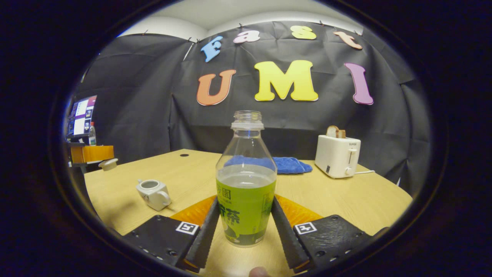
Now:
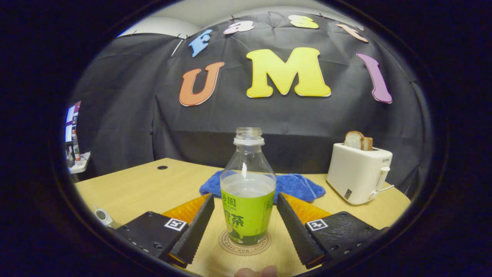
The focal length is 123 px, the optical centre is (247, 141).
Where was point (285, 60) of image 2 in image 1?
[284, 72]
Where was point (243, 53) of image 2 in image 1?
[252, 63]
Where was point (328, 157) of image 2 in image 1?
[315, 146]
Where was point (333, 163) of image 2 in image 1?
[318, 148]
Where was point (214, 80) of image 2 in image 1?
[228, 85]
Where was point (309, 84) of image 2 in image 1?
[302, 91]
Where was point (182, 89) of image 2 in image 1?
[199, 90]
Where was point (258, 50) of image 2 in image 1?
[264, 61]
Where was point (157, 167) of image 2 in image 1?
[180, 155]
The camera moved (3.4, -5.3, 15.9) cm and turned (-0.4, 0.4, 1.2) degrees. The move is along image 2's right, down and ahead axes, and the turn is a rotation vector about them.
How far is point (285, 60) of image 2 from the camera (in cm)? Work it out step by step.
Same point in image 1: (284, 72)
Lens distortion: too large to triangulate
Estimated depth ~ 41.4 cm
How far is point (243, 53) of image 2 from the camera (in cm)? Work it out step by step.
Same point in image 1: (252, 63)
Lens distortion: too large to triangulate
Estimated depth ~ 48.8 cm
